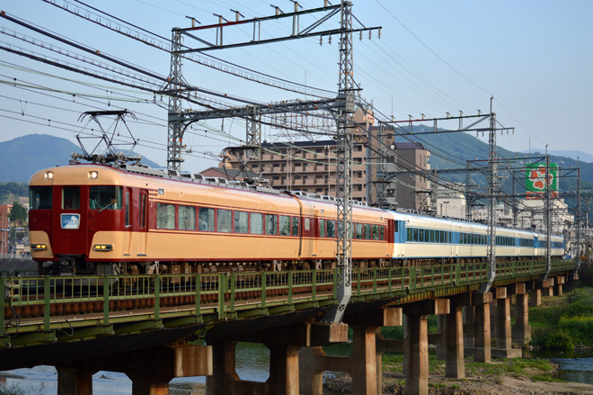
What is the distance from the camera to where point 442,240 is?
5566 centimetres

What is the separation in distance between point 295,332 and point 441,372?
2683 cm

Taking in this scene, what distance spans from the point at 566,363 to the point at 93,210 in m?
48.7

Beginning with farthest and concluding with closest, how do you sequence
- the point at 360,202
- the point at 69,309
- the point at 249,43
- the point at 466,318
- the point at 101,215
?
the point at 466,318 → the point at 360,202 → the point at 249,43 → the point at 101,215 → the point at 69,309

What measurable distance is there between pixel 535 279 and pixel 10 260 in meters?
50.1

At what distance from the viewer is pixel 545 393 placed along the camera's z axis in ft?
149

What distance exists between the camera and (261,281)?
22.2 meters

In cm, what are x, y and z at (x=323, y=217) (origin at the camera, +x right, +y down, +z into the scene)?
(131, 94, 3588)

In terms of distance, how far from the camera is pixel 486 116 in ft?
166

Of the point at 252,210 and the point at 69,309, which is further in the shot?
the point at 252,210

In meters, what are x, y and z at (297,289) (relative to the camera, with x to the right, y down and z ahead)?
(0.05, 3.20, 26.27)

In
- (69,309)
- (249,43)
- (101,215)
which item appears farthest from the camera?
(249,43)

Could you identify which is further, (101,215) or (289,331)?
(289,331)

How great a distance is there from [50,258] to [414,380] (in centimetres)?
2669

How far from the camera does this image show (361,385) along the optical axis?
3581cm

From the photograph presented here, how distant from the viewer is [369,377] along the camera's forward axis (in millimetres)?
35781

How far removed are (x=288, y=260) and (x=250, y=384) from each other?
569cm

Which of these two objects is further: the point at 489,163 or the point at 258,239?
the point at 489,163

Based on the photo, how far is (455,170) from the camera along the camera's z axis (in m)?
60.9

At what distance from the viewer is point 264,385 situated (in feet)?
96.0

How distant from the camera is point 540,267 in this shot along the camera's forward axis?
2921 inches

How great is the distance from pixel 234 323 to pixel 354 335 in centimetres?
1645

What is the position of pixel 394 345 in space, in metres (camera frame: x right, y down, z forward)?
(5.87, 8.79, 44.84)
